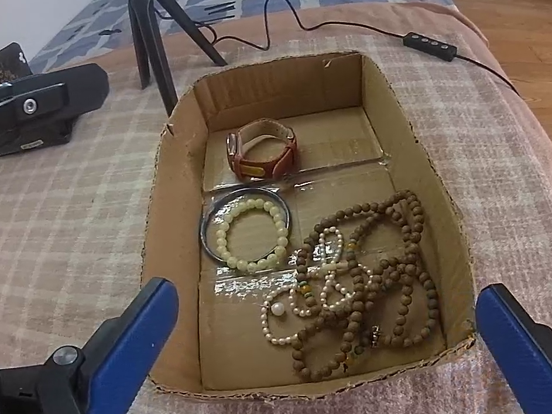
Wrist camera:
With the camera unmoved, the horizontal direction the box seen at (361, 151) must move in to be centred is left.
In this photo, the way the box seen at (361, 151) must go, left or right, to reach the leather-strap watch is left.
